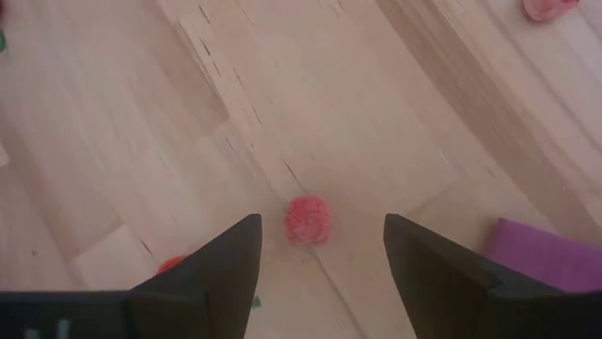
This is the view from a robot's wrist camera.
Input: need width of the small red fruit
A rough figure will do.
Output: About 3 cm.
Input: What's the range from the camera to the small red fruit? A rough figure will do.
Output: About 18 cm.
